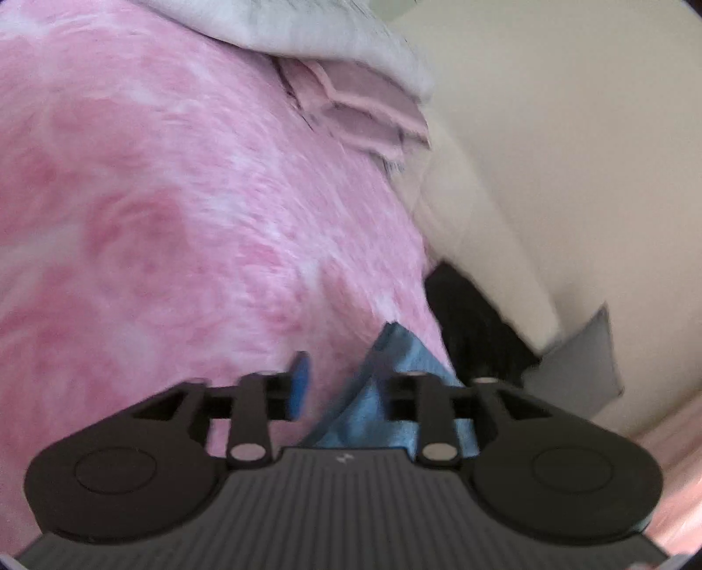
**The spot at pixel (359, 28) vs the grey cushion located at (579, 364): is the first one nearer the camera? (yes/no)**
Yes.

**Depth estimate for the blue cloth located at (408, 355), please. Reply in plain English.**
Around 303 mm.

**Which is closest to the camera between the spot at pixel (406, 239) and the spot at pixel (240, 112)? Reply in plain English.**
The nearer one is the spot at pixel (240, 112).

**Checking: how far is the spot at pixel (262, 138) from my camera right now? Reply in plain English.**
Roughly 426 mm.

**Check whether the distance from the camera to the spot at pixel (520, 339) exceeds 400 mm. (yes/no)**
Yes.

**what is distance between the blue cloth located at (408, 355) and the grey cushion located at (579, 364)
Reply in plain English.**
Just about 728 mm.

